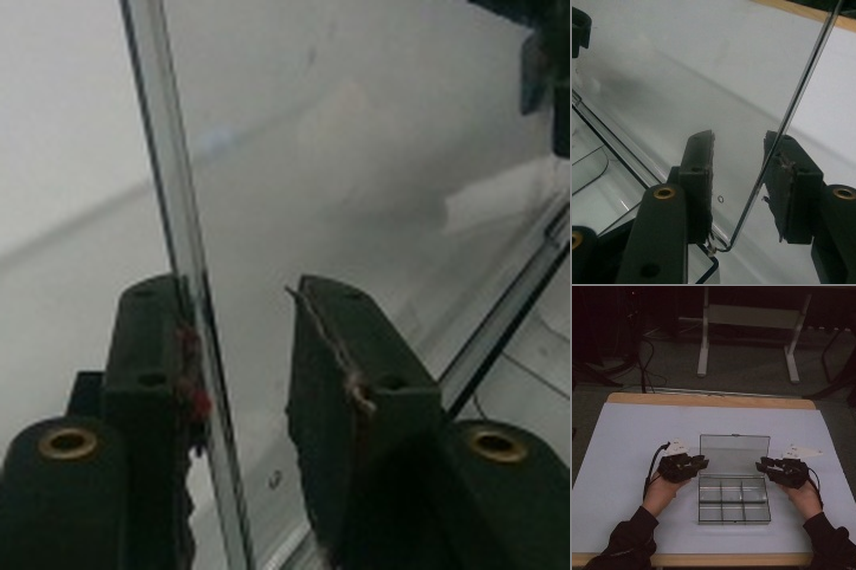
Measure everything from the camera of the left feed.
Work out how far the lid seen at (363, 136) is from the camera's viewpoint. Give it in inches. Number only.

5.2

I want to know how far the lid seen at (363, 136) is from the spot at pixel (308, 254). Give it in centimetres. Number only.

2.7

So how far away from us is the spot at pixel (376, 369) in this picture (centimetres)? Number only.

8.1

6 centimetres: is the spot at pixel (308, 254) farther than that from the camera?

yes

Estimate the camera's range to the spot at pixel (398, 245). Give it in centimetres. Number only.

16.6

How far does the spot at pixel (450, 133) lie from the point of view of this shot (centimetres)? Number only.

17.6

